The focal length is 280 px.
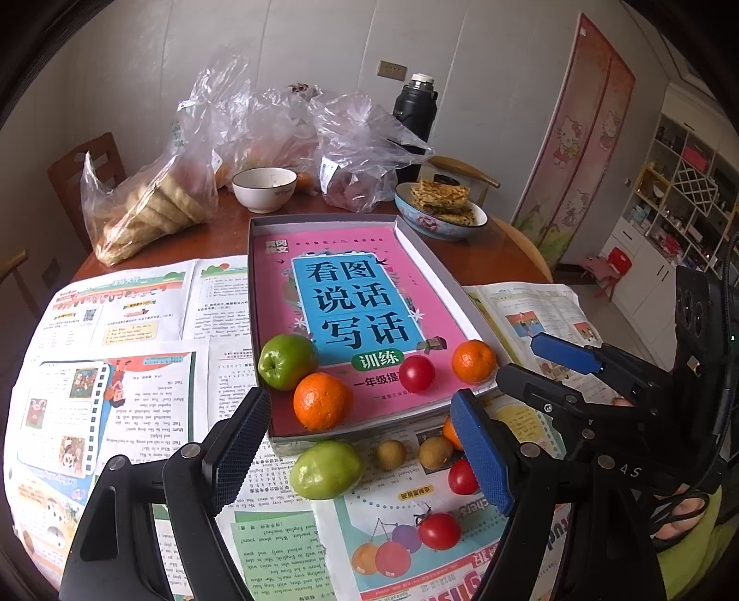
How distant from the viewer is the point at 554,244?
6.175ft

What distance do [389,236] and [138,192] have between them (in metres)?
0.385

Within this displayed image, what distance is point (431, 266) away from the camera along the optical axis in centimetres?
36.4

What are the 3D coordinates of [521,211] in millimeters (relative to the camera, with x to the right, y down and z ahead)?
(1020, -680, 1549)

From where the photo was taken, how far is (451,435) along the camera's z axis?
0.677ft

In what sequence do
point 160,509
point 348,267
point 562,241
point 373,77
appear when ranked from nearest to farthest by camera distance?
point 160,509 → point 348,267 → point 373,77 → point 562,241

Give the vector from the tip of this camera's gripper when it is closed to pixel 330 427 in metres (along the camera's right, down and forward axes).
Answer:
(-0.023, 0.043, 0.056)

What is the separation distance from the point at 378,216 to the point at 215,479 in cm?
41.3

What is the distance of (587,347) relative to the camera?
0.539 ft

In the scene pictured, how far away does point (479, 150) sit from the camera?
3.922 feet

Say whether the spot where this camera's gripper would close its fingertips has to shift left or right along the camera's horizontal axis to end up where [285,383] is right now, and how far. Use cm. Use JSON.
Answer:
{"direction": "left", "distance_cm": 5.6}

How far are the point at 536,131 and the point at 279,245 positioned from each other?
1644 millimetres

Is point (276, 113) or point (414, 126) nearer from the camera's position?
point (276, 113)

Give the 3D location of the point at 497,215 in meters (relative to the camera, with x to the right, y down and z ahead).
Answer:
(0.823, -0.621, 1.545)

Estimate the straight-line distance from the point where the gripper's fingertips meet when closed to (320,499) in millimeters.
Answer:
92

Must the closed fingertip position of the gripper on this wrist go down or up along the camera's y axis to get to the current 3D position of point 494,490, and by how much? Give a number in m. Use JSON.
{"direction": "down", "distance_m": 0.017}

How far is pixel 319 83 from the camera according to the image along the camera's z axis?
2.687 feet

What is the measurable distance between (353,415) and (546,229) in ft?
7.138

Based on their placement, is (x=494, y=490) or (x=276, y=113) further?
(x=276, y=113)

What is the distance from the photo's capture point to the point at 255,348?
0.708 ft

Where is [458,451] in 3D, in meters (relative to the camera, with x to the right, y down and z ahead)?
(0.082, 0.117, 0.217)

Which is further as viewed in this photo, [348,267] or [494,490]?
[348,267]

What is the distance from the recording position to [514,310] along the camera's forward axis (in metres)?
0.377

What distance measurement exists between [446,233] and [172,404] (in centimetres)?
45.1

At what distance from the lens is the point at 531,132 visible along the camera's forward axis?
1144mm

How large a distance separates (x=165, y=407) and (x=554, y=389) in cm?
28.5

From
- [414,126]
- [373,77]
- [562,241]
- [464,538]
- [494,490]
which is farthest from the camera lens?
[562,241]
